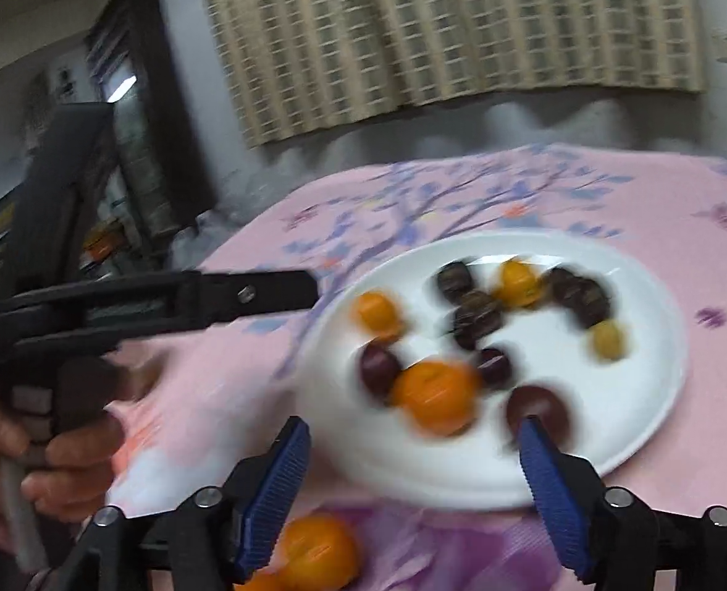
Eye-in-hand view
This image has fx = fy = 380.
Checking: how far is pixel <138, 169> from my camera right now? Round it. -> 151 centimetres
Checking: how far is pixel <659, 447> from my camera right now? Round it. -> 14 centimetres
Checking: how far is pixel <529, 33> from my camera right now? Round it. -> 68 centimetres
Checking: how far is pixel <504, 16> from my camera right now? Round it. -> 68 centimetres
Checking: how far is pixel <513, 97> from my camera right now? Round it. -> 87 centimetres
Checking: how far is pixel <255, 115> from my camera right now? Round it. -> 123 centimetres
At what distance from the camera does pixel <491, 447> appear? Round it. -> 19 centimetres
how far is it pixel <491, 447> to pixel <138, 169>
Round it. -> 189 centimetres
